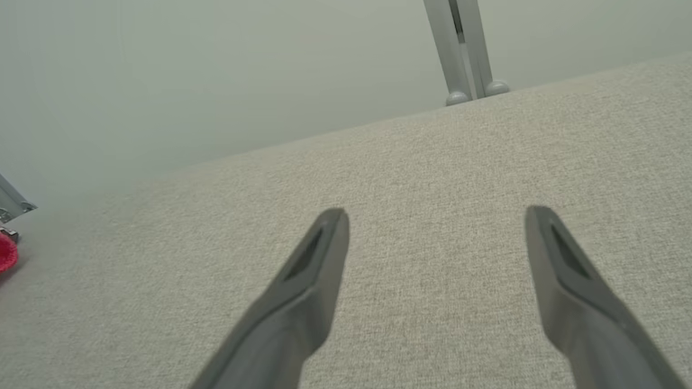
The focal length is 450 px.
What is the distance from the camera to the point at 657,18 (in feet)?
1.933

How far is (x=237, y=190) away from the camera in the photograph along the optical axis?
43.2 centimetres

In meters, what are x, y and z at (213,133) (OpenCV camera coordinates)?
(-0.245, -0.115, 0.889)

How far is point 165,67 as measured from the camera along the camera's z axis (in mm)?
825

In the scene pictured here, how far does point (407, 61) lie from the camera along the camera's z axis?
72.7 centimetres

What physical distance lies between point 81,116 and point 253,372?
3.285ft

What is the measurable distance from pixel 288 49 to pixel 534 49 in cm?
40.1

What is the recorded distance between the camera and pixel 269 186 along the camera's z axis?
413 mm

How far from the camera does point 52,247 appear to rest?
1.599 feet

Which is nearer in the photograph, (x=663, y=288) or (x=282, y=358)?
(x=282, y=358)

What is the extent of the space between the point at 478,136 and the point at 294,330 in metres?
0.309

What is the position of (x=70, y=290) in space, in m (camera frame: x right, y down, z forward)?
(-0.219, 0.077, 0.395)

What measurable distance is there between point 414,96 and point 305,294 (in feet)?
2.344

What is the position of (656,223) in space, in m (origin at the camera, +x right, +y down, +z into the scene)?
(0.169, 0.016, 0.220)

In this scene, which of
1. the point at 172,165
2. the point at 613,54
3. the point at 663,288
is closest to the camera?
the point at 663,288

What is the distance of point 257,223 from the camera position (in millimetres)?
368

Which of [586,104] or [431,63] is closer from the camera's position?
[586,104]

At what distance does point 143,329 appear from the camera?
31.7cm

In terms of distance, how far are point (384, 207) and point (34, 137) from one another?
0.936 meters

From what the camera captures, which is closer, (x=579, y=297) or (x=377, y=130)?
(x=579, y=297)

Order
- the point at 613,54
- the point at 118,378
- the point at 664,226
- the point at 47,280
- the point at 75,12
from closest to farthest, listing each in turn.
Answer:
1. the point at 664,226
2. the point at 118,378
3. the point at 47,280
4. the point at 613,54
5. the point at 75,12

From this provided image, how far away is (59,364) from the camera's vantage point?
1.066 feet

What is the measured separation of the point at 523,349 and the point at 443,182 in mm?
146
